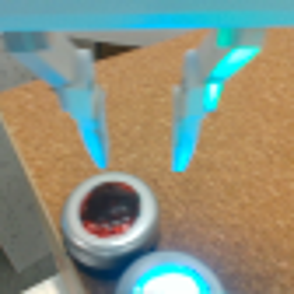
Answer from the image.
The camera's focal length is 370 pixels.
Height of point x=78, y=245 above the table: 4 cm
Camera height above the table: 25 cm
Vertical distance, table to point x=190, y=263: 4 cm
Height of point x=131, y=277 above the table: 4 cm
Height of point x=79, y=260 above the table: 2 cm
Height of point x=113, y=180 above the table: 4 cm
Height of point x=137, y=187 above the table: 4 cm
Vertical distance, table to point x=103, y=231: 4 cm
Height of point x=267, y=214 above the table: 0 cm
